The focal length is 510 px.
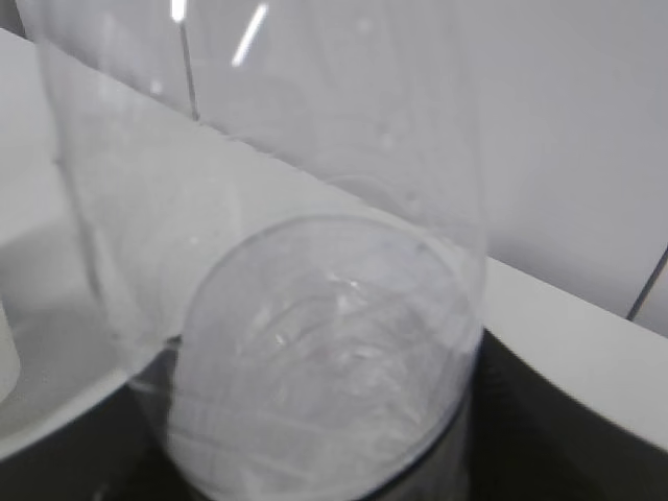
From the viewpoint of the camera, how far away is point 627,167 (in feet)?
0.957

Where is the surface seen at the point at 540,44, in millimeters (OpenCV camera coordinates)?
(112, -103, 285)

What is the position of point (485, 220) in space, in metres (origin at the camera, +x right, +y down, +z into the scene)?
(0.107, -0.008, 0.368)

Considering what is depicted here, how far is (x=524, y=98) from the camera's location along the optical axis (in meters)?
0.306

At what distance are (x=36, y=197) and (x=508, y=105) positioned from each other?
35.4cm

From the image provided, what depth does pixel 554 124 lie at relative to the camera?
30.3 centimetres

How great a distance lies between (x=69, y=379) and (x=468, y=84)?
0.946 ft

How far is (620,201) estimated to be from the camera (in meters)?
0.305

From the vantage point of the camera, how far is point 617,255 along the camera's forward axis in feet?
1.060

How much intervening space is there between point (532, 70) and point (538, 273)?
0.479ft

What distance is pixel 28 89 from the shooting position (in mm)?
547

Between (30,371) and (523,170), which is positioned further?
(523,170)

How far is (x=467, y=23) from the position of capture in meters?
0.302

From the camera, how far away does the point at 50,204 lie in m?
0.397

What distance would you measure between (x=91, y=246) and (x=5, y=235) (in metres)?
0.063

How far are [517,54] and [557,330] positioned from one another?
16.8cm

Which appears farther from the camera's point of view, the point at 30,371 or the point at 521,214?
the point at 521,214

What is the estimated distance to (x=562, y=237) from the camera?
0.341 meters

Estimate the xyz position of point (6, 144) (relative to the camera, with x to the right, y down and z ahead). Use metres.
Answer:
(-0.295, -0.077, 0.461)

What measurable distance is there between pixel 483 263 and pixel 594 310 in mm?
75
